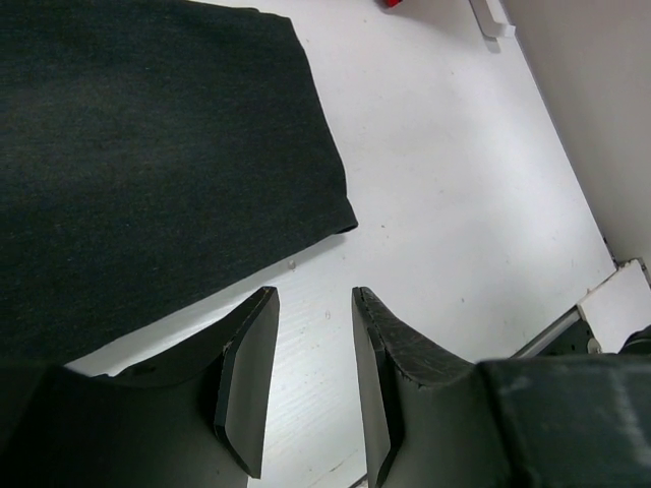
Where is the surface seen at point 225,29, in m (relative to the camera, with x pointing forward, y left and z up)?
(0.271, 0.071, 0.151)

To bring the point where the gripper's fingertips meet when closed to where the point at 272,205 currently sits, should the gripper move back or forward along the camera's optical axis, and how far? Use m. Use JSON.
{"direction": "forward", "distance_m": 0.114}

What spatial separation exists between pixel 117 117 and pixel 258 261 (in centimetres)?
11.6

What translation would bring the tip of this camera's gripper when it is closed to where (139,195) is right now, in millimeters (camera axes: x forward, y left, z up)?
(70, 99, 46)

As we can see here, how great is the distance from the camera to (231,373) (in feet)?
0.263

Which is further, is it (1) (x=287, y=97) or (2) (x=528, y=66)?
(2) (x=528, y=66)

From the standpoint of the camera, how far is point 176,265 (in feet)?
0.721

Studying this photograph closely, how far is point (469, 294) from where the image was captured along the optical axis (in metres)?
0.385

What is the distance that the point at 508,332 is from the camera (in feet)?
1.312

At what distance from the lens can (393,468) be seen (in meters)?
0.071

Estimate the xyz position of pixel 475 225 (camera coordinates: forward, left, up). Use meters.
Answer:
(0.416, -0.154, 0.026)

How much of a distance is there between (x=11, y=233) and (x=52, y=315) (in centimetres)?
4.3

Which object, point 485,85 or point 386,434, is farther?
point 485,85

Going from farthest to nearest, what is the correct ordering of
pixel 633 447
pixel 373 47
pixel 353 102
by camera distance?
pixel 373 47
pixel 353 102
pixel 633 447

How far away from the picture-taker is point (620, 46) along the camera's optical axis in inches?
20.69

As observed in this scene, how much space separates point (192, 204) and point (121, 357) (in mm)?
96

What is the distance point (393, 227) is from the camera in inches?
14.04

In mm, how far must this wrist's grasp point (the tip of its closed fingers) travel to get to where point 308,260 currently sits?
154

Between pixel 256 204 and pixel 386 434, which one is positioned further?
pixel 256 204

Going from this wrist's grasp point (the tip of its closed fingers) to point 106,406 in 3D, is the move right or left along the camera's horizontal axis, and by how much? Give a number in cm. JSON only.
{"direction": "left", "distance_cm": 1.8}

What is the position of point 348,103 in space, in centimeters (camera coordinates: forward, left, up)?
(36.6, -1.8, 13.5)

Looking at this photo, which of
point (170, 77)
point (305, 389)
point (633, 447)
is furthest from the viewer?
point (305, 389)

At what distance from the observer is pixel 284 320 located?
0.281 meters

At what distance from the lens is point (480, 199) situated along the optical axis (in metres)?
0.431

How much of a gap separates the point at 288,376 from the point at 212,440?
0.687 ft

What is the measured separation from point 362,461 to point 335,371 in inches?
2.59

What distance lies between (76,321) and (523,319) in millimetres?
400
